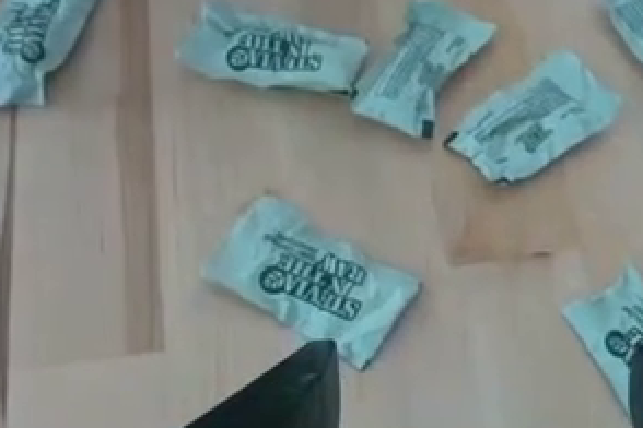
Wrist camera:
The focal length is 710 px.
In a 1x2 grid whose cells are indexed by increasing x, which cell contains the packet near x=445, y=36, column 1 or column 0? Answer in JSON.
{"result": "column 1"}
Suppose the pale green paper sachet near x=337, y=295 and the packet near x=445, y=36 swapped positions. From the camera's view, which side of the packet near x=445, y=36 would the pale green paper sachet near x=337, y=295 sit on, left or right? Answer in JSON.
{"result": "right"}
